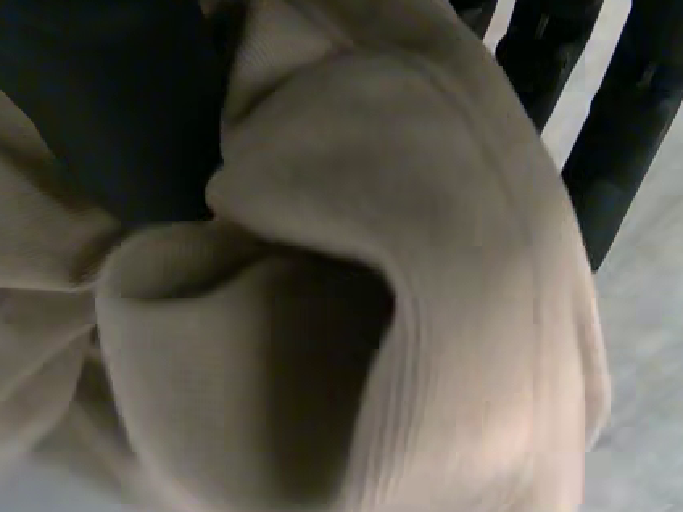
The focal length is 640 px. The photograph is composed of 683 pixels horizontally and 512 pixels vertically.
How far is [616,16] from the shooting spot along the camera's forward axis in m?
0.644

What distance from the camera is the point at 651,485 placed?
1.638 ft

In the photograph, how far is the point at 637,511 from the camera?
49.8 centimetres

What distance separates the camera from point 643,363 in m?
0.532

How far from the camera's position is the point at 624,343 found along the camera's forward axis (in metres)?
0.543

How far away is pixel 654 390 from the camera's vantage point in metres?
0.521
